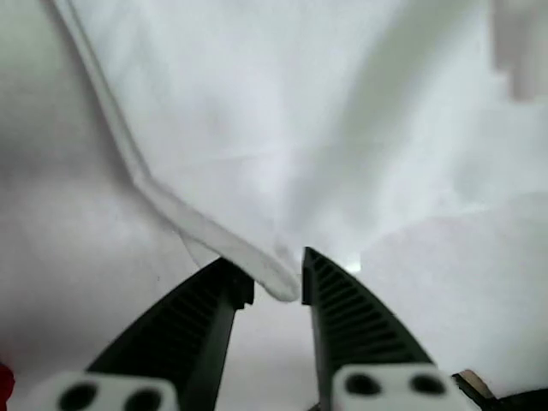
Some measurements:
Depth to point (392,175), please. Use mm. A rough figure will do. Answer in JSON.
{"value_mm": 148}
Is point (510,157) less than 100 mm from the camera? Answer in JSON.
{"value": false}
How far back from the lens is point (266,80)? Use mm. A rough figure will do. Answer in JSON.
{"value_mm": 124}
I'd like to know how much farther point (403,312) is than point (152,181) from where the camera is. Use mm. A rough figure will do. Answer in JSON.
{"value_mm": 57}
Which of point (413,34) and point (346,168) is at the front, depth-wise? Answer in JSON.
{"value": "point (413,34)"}
